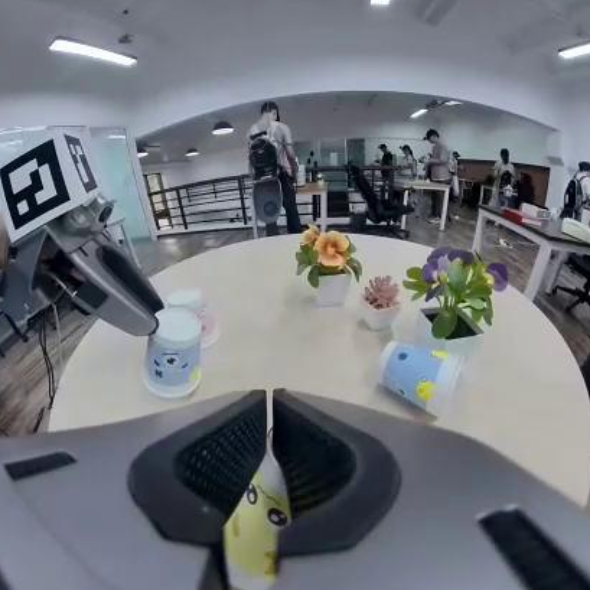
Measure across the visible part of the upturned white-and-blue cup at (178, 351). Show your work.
Actual span ≈ 5.2 cm
Endpoints: (146, 350), (200, 353)
Span in pixels = sqrt((200 - 146)^2 + (353 - 350)^2) = 54 px
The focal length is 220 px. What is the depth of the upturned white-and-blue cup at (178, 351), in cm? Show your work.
Distance from the camera = focal length * actual span / span in pixels = 220 * 5.2 / 54 = 21.2 cm
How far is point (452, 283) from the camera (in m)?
0.194
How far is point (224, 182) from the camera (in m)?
3.829
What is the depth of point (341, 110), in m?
3.529
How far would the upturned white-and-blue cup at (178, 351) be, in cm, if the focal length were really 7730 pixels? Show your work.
Distance from the camera = focal length * actual span / span in pixels = 7730 * 5.2 / 54 = 744.4 cm
